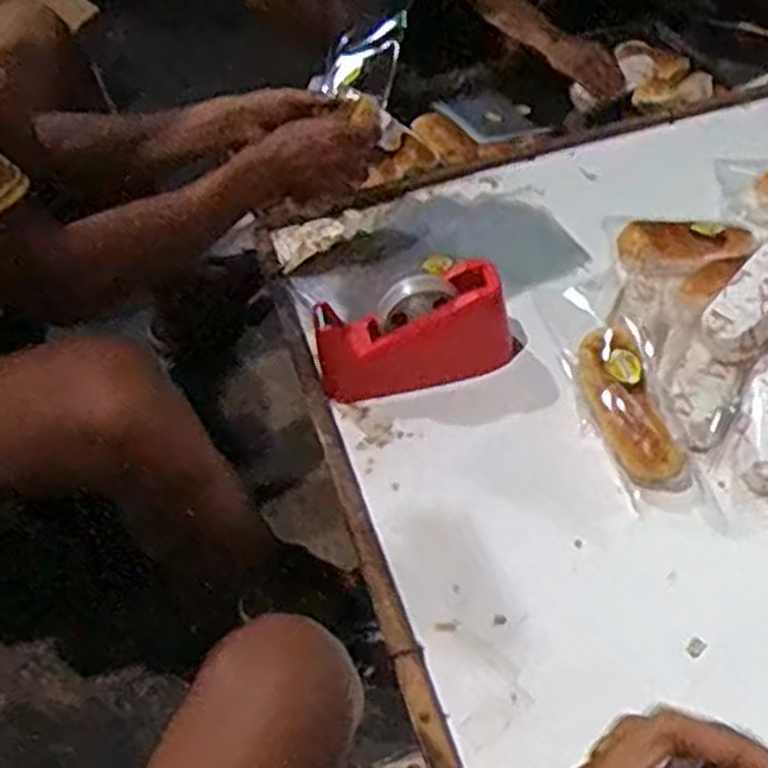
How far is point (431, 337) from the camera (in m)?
0.869
